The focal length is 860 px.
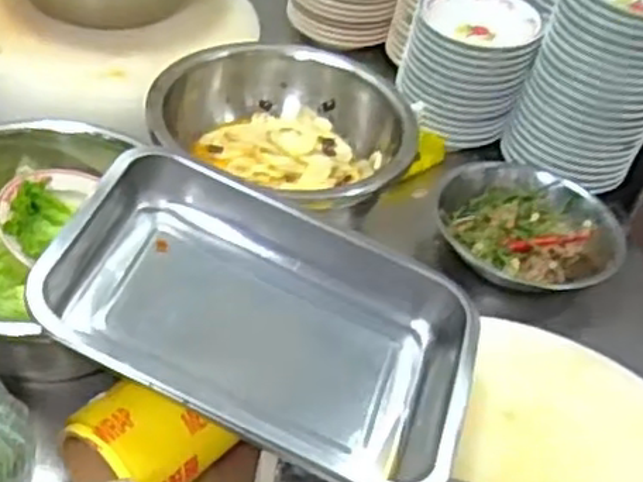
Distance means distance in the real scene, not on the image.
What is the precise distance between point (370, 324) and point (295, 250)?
0.276 feet

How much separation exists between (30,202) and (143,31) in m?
0.32

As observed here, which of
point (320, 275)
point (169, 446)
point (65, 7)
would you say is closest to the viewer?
point (169, 446)

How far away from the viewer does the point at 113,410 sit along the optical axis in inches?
23.49

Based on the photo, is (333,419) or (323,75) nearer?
(333,419)

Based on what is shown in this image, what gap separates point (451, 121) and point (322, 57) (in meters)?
0.20

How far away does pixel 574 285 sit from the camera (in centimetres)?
87.1

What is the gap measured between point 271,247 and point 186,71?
0.784 feet

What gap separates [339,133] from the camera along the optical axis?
3.020 ft

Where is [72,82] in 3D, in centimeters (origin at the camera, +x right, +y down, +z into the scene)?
(-26.6, -17.0, 89.2)

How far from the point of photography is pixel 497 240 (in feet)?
2.88

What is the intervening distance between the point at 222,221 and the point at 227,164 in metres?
0.19

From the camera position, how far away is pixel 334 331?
67.9 centimetres

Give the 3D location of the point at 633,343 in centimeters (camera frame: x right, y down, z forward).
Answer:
(28.7, 9.6, 85.7)

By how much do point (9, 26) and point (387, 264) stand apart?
0.53 m

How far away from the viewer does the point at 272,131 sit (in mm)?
914

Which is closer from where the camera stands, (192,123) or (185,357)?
(185,357)

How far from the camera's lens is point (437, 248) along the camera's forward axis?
90.0cm

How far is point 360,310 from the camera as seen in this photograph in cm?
69.7

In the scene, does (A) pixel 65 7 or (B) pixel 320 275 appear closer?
(B) pixel 320 275

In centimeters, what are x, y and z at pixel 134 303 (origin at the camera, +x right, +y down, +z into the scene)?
(-14.0, 4.7, 62.9)

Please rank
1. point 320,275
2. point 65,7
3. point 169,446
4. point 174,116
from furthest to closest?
1. point 65,7
2. point 174,116
3. point 320,275
4. point 169,446

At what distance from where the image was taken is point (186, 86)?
84.3 cm
